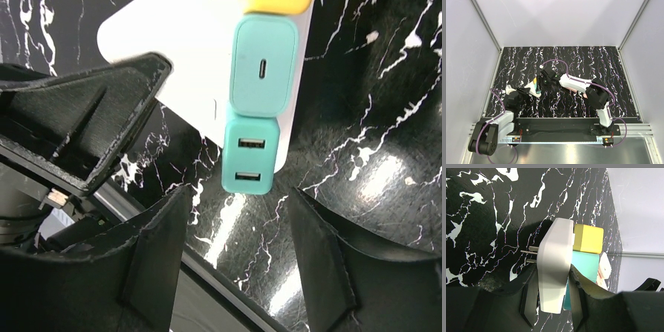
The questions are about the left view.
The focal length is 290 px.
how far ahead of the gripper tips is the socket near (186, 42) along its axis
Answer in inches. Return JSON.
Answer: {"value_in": 2.6}
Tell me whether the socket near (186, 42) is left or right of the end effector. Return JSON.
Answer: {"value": "left"}
